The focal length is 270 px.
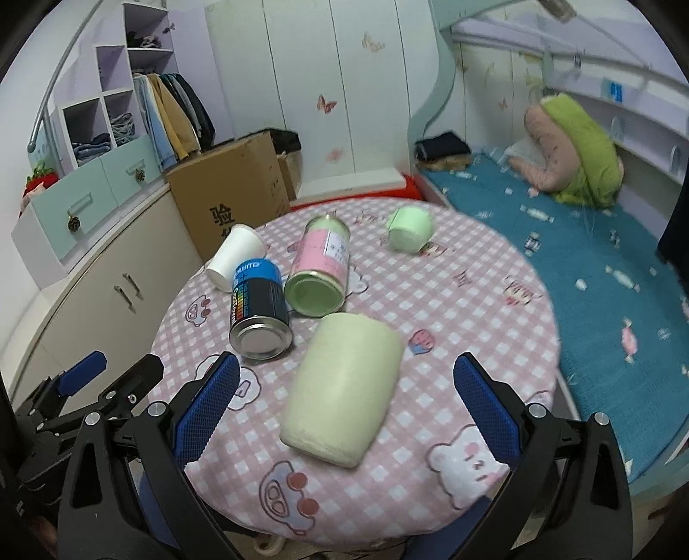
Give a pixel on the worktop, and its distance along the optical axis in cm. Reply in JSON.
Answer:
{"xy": [452, 302], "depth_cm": 29.3}

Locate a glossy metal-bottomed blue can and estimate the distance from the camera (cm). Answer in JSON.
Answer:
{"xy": [259, 308], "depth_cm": 24.9}

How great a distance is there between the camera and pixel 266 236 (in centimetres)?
50.1

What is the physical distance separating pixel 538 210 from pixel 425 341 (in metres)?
1.116

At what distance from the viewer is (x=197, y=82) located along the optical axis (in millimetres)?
1113

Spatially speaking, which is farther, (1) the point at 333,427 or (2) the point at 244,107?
(2) the point at 244,107

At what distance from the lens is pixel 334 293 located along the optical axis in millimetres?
287

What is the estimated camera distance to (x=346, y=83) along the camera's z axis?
1297 mm

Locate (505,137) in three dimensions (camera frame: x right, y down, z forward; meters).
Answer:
(1.172, -1.035, 1.457)

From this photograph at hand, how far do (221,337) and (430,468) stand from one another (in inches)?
11.08

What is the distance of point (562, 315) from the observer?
0.528m

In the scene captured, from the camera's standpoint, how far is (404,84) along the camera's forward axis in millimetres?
1293

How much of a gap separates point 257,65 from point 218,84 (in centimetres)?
27.0

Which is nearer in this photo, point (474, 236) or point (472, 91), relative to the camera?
point (474, 236)

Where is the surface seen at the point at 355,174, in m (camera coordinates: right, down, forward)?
(0.074, -0.684, 1.632)

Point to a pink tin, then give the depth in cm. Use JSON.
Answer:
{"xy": [321, 269], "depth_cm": 28.0}

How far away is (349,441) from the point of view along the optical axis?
0.492 ft

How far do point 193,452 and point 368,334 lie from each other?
148 mm

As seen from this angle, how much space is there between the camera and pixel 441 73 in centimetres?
120.5

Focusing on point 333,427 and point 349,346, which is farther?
point 349,346
